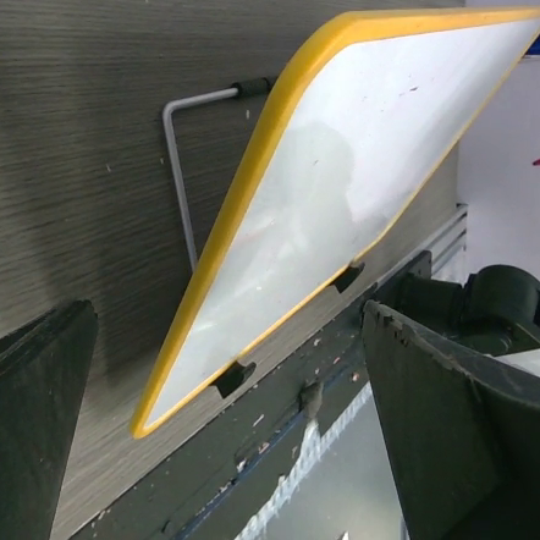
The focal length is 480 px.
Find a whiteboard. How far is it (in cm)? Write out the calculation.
Position in the image: (332, 172)
Edges: (137, 413), (442, 11)
Apparent size = √((442 − 137)² + (413 − 11)²) = 505 px
True size ≈ 18.8 cm
Depth = focal length × true size ÷ apparent size = 480 × 18.8 ÷ 505 = 17.9 cm
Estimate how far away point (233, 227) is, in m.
0.13
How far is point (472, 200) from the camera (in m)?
0.78
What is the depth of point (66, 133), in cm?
20.8
